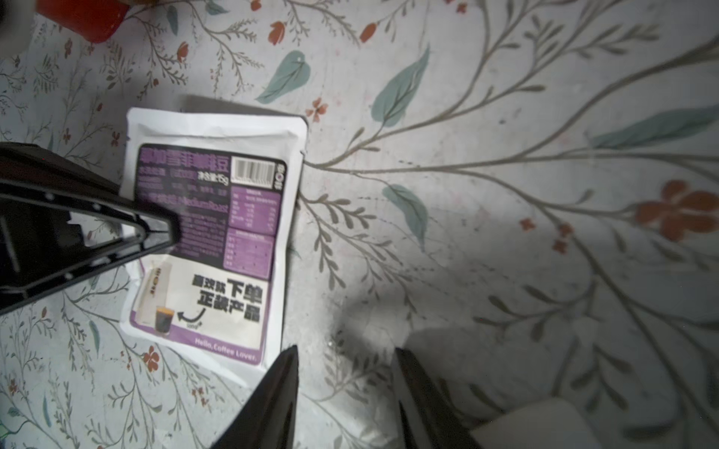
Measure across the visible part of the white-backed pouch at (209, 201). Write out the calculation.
Real size ≈ 12.8 cm
Opposite edges: (194, 361), (218, 114)
Size in the image = √((218 − 194)² + (361 − 114)²) = 248 px
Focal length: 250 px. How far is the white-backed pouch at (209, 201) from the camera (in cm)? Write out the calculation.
Distance from the camera = focal length × real size ÷ size in the image = 250 × 12.8 ÷ 248 = 12.9 cm
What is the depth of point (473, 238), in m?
0.09
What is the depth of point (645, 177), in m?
0.07
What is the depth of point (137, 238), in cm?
12.2
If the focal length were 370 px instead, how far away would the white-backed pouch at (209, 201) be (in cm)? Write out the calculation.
Distance from the camera = focal length × real size ÷ size in the image = 370 × 12.8 ÷ 248 = 19.1 cm
